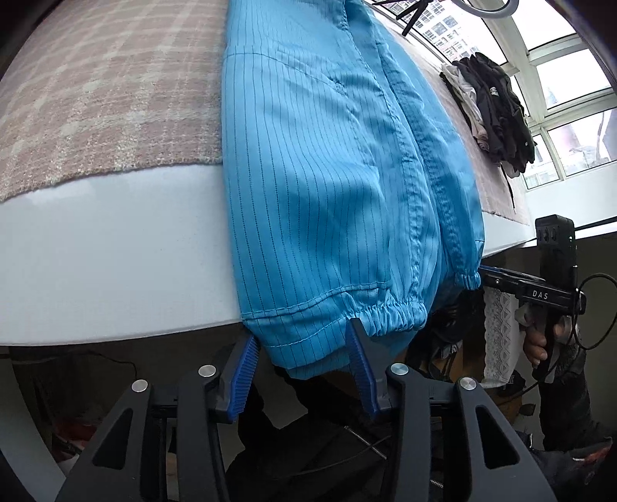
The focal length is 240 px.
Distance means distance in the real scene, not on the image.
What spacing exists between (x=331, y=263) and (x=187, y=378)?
81 mm

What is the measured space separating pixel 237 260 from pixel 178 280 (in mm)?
26

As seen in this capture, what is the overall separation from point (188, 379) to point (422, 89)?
1.221 ft

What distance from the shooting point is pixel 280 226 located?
100mm

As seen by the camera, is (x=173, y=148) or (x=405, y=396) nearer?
(x=405, y=396)

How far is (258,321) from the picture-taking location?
0.318 feet

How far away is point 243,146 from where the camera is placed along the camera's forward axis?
0.319 ft

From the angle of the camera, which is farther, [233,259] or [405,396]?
[233,259]

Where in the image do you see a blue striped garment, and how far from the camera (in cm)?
[328, 174], 11.3 cm

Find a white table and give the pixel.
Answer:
[116,263]

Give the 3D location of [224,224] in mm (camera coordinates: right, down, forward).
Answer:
(-36, -16, 98)

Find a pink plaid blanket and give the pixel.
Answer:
(116,97)

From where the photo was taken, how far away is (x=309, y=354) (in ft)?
0.344

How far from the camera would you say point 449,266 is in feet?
0.594

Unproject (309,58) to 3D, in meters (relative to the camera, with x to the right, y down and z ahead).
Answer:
(0.002, -0.158, 0.136)

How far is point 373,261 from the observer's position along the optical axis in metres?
0.124

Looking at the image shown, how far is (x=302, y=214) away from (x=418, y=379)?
8.2 centimetres

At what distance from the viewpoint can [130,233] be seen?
0.248 feet

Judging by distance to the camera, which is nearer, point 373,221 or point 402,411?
point 402,411

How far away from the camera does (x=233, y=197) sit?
0.318 feet
